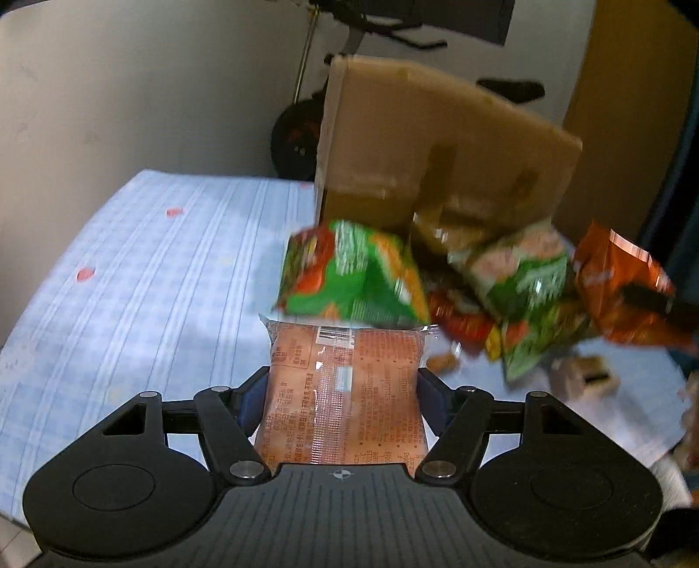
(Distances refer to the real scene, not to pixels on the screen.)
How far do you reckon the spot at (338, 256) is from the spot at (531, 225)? approx 23 centimeters
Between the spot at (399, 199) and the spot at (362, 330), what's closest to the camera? The closer one is the spot at (362, 330).
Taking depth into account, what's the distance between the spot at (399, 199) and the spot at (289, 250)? It comes to 12 centimeters.
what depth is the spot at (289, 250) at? I'd estimate 32 centimeters.
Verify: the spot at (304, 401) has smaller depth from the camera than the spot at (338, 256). yes
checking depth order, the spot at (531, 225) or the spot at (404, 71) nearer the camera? It's the spot at (404, 71).
